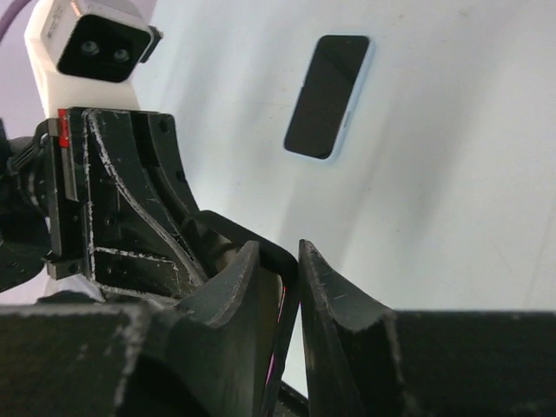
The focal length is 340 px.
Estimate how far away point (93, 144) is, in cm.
18.0
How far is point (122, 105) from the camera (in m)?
0.211
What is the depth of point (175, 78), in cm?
56.5
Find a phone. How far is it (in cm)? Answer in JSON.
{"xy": [328, 95], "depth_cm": 38.8}
